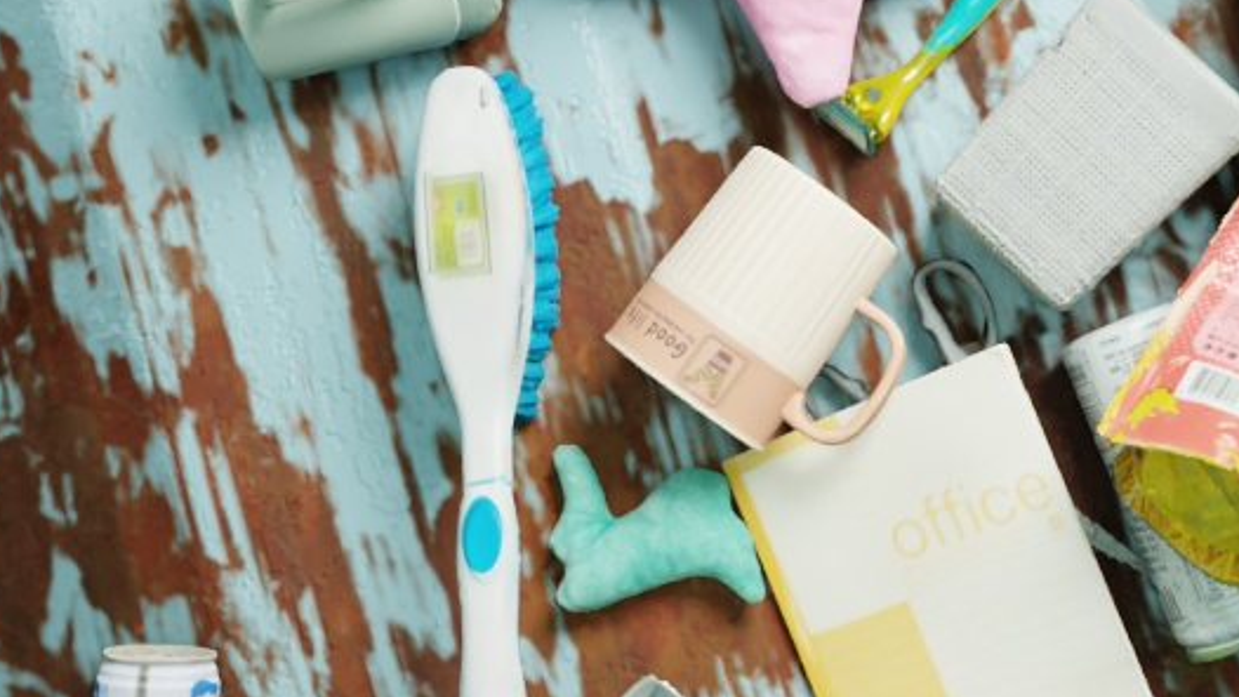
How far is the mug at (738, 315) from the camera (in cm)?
92.5
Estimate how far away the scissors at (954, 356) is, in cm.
93.6
